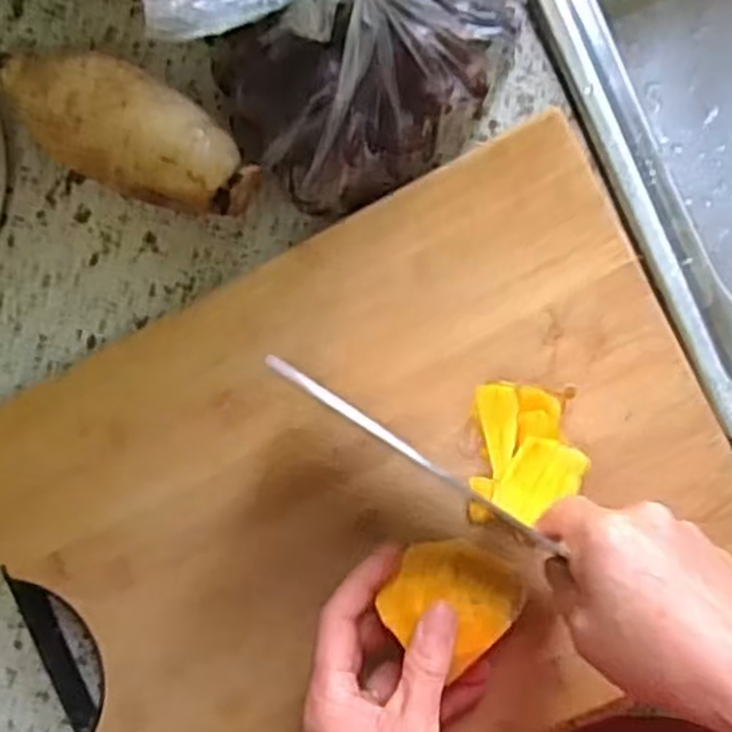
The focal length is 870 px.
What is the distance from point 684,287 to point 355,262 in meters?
0.18

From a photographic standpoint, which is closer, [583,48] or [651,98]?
[583,48]

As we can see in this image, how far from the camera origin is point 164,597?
0.49 metres

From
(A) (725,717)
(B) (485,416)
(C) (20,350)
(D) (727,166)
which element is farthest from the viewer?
(D) (727,166)

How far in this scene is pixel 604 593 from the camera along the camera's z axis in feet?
1.10

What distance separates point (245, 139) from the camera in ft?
1.63

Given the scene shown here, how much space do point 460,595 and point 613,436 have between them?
117mm

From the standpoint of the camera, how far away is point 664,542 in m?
0.34

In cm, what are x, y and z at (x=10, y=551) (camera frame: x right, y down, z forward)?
(-20.8, 10.9, 51.9)

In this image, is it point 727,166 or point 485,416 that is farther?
point 727,166

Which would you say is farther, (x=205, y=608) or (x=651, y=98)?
(x=651, y=98)

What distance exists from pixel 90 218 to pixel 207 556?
0.701 feet

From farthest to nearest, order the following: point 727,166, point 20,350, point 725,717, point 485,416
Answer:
1. point 727,166
2. point 20,350
3. point 485,416
4. point 725,717

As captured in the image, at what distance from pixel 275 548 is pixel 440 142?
0.794 ft

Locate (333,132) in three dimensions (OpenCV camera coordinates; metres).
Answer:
(-0.016, -0.116, 0.447)

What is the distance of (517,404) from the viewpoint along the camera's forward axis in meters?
0.45

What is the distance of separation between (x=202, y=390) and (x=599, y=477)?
220mm

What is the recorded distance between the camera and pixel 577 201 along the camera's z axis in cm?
45.3

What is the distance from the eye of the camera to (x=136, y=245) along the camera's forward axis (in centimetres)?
53.1

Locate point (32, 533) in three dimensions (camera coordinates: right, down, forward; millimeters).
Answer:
(-192, 98, 512)

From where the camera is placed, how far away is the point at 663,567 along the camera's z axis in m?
0.34

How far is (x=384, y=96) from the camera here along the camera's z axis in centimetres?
44.7

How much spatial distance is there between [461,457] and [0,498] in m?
0.27
